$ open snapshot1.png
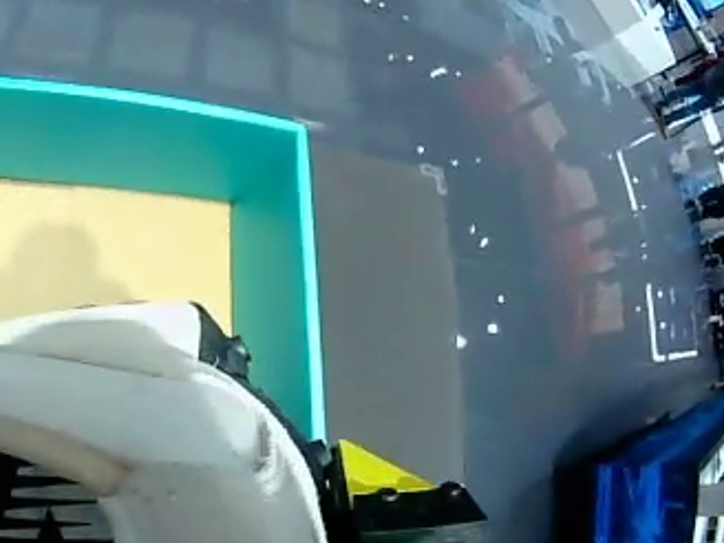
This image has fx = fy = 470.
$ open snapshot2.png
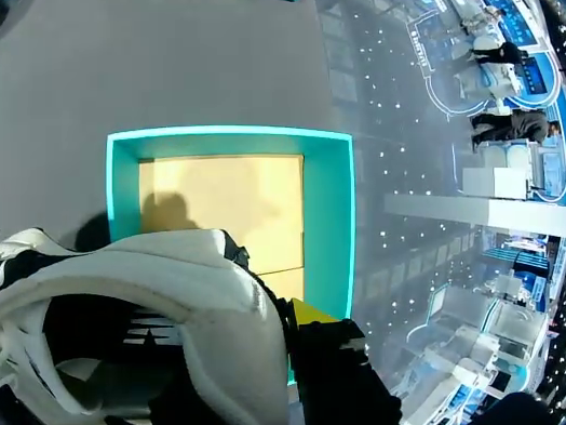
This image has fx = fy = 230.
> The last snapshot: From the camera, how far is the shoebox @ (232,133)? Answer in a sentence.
From the lens, the shoebox @ (232,133) is about 23.5 cm away.
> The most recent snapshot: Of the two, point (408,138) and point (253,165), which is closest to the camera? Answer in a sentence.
Between point (253,165) and point (408,138), the nearer to the camera turns out to be point (253,165).
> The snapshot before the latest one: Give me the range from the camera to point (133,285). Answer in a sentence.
From where the picture was taken, point (133,285) is about 34.6 cm away.
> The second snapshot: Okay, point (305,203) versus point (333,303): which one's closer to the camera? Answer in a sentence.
For point (305,203) versus point (333,303), closer to the camera is point (333,303).
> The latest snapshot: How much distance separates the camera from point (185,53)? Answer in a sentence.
The depth of point (185,53) is 31.4 cm.
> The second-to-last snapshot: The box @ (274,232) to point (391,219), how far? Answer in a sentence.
In the real scene, the box @ (274,232) and point (391,219) are separated by 23.0 cm, point to point.
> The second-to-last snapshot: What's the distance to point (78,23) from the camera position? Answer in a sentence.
The distance between the lens and point (78,23) is 36.3 cm.
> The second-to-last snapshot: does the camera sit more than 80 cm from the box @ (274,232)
no
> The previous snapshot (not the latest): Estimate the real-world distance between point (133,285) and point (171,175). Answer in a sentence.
The actual distance between point (133,285) and point (171,175) is close to 9.5 cm.
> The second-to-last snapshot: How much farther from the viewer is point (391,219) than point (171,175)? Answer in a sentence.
From the viewpoint, point (391,219) is farther than point (171,175) by approximately 19.0 cm.
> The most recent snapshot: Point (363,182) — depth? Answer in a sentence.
Point (363,182) is at a depth of 48.8 cm.
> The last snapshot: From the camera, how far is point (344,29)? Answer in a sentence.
The distance between the lens and point (344,29) is 44.7 cm.
